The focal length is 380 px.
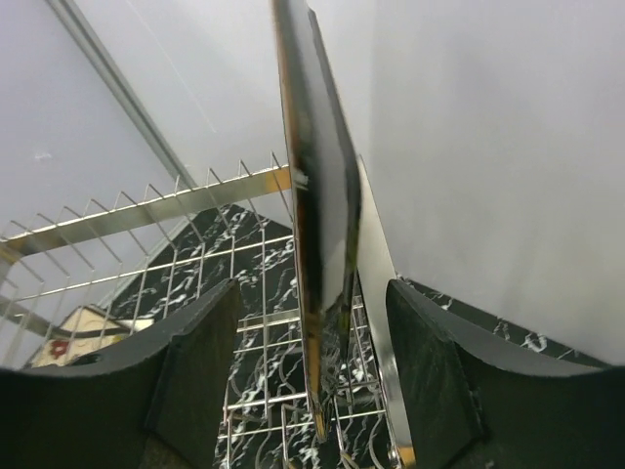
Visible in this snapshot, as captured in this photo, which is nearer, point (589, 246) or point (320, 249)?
point (320, 249)

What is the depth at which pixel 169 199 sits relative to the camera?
0.361 m

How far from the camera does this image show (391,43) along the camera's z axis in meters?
0.345

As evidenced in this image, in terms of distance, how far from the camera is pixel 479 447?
0.068 meters

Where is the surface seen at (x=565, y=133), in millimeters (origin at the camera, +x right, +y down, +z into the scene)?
(206, -87, 312)

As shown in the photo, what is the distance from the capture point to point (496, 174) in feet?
1.269

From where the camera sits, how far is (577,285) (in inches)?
17.27

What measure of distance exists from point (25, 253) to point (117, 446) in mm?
428

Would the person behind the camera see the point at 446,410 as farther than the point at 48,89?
No

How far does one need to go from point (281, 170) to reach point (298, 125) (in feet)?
0.904

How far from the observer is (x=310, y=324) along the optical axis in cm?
10.2

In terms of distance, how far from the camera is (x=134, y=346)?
83mm

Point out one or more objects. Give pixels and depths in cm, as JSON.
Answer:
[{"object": "plate", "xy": [317, 195], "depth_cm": 7.3}]

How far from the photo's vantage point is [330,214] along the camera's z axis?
8.1 centimetres

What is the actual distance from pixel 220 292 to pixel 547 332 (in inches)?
22.51

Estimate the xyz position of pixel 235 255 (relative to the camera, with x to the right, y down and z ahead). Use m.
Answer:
(-0.167, 0.035, 0.796)

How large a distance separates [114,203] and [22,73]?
28.3 cm
